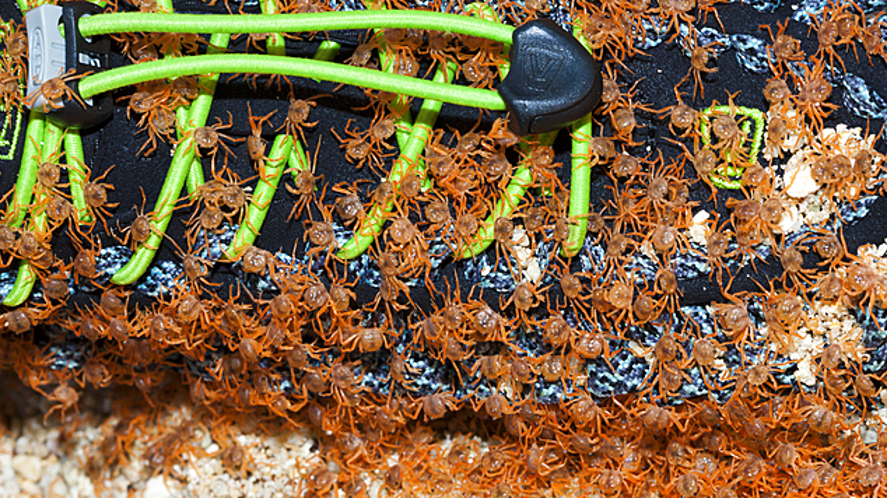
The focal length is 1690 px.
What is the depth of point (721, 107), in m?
0.316
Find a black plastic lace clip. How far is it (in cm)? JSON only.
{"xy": [65, 60], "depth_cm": 29.9}
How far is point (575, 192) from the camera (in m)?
0.312
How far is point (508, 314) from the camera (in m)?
0.321
